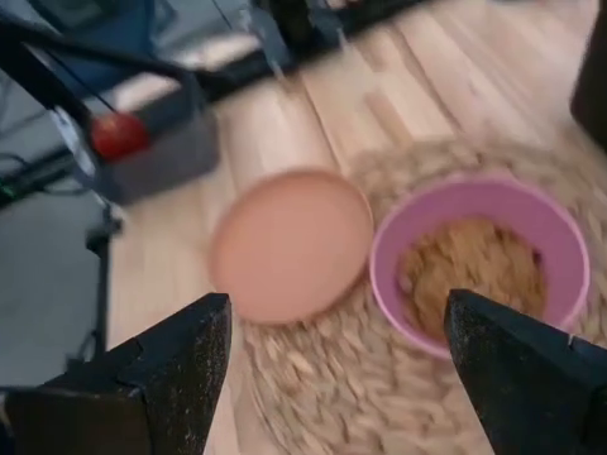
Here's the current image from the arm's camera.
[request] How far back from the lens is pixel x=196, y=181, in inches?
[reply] 23.0 in.
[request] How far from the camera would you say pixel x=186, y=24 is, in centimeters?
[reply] It's about 260.7 cm away.
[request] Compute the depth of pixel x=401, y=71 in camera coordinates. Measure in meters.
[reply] Maybe 0.557 m.
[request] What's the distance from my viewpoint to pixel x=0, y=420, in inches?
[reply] About 1.4 in.
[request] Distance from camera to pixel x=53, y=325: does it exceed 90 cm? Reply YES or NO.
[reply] YES
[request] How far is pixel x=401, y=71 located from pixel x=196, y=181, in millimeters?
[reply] Approximately 324 mm.
